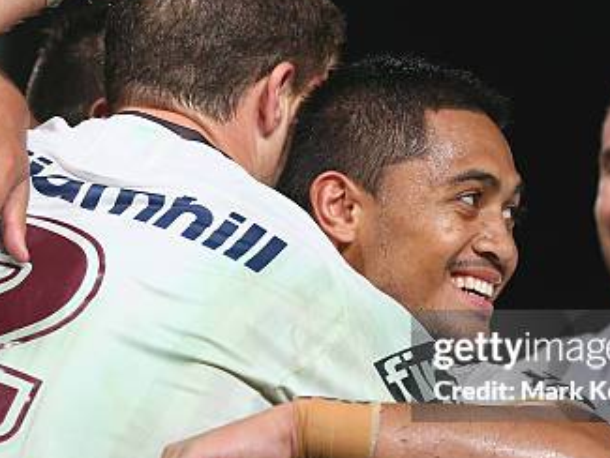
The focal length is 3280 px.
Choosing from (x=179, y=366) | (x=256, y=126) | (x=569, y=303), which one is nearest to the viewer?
(x=179, y=366)

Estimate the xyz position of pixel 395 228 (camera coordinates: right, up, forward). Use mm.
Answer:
(188, 2, 6836)

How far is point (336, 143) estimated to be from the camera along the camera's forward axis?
7.06 m

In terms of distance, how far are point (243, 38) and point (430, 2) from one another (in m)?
6.95

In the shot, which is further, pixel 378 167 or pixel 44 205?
pixel 378 167

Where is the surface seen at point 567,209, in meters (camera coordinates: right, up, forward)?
(1.03, 0.08, 12.81)

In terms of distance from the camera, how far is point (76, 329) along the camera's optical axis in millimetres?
5238

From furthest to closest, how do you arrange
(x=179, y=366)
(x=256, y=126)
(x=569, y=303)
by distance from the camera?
1. (x=569, y=303)
2. (x=256, y=126)
3. (x=179, y=366)

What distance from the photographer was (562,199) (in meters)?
12.8

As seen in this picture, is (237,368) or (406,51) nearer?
(237,368)

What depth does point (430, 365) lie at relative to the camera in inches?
227

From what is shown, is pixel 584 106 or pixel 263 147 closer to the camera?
pixel 263 147

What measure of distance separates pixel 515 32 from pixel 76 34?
537 centimetres

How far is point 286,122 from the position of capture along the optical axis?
6426 millimetres

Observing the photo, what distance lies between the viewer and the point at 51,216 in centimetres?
556

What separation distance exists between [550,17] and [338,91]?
245 inches

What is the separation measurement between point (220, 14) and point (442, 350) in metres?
0.81

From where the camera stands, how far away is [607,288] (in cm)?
1221

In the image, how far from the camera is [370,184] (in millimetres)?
6906

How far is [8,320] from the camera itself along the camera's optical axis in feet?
17.4

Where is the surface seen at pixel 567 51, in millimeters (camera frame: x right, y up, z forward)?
(1060, 716, 13251)

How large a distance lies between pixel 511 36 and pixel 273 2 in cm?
686

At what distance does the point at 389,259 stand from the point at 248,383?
1.50 metres
